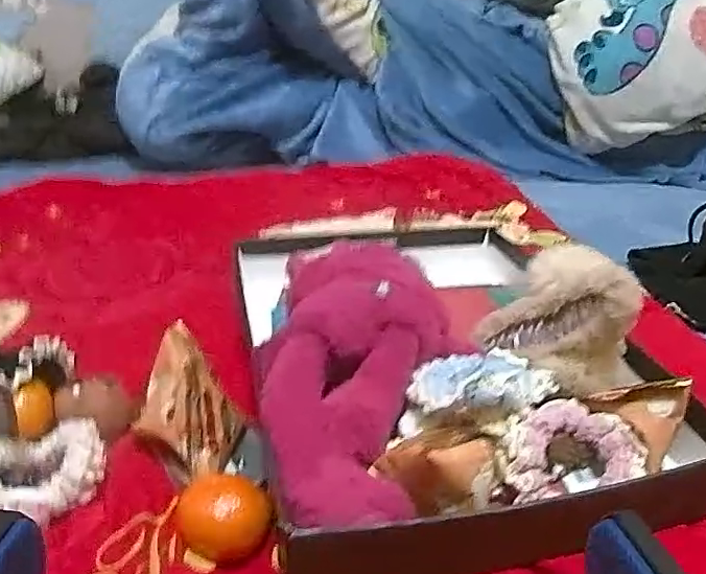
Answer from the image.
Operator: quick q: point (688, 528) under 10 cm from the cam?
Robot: no
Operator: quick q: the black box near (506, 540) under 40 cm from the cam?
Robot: yes
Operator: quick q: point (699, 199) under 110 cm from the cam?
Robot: yes
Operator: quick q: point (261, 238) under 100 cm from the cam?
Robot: yes
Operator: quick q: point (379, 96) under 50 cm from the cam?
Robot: no
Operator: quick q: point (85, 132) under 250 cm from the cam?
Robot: yes
